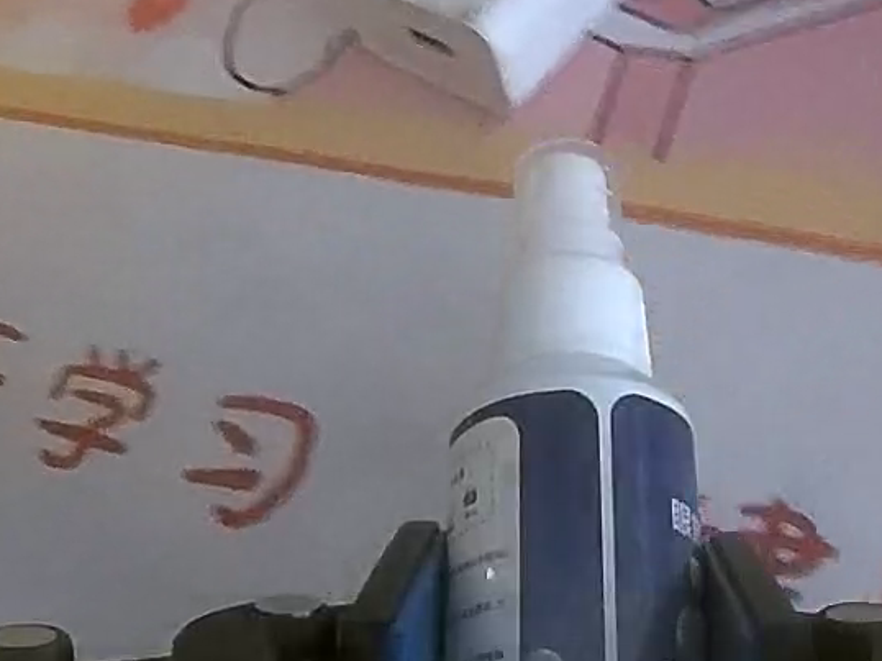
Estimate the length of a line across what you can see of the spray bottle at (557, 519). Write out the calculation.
True span ≈ 2.9 cm
Opposite edges: (443, 521), (701, 518)
Apparent span = sqrt((701 - 443)^2 + (521 - 518)^2) = 258 px
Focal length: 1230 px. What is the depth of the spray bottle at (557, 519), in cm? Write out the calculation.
Depth = focal length * true span / apparent span = 1230 * 2.9 / 258 = 13.8 cm
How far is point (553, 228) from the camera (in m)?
0.16
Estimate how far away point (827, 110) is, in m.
0.23
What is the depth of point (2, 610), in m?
0.20
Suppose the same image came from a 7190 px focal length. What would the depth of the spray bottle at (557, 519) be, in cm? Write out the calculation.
Depth = focal length * true span / apparent span = 7190 * 2.9 / 258 = 80.8 cm
